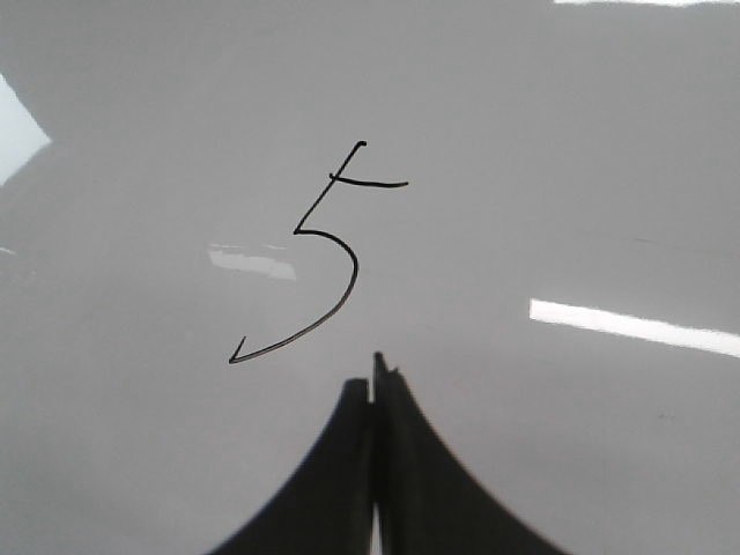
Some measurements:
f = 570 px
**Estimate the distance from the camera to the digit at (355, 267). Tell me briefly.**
0.401 m, roughly.

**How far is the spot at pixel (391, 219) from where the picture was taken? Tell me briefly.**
I'd estimate 0.406 m.

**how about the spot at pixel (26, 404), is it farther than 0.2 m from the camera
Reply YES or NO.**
YES

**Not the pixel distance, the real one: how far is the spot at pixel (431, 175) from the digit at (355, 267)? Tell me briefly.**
It comes to 0.086 m.

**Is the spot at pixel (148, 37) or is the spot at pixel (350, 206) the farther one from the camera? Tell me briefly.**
The farther one is the spot at pixel (148, 37).

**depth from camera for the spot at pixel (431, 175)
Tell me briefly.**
Depth: 0.408 m.

